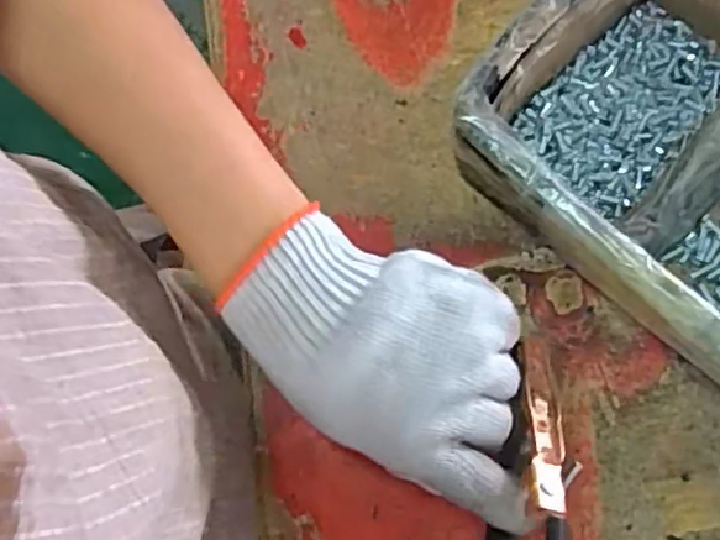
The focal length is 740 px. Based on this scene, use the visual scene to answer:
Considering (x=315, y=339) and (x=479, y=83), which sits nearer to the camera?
(x=315, y=339)

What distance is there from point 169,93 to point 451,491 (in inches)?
7.96

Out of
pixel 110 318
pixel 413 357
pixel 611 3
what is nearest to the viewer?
pixel 110 318

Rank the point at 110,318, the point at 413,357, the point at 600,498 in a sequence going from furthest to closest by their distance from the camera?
the point at 600,498 > the point at 413,357 > the point at 110,318

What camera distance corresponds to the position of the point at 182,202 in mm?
328

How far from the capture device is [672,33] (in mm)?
407

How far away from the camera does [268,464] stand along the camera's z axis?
0.38m

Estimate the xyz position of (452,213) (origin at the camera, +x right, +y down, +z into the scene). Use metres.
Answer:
(0.052, -0.031, 0.411)

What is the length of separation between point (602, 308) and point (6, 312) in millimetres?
277

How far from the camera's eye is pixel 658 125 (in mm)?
389

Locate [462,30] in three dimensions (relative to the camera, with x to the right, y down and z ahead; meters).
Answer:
(0.062, -0.143, 0.444)

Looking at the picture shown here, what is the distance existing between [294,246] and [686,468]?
221mm

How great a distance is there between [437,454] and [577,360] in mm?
113

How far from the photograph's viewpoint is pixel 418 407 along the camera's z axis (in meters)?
0.30

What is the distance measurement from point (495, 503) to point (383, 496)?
7.7 cm

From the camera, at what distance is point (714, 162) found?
14.02 inches

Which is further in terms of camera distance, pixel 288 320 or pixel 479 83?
pixel 479 83

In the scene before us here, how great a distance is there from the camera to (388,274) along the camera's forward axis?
30.7 centimetres

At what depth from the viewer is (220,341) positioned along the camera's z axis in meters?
0.42

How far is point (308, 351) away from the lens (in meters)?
0.30

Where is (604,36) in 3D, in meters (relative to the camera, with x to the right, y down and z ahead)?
(0.139, -0.132, 0.408)
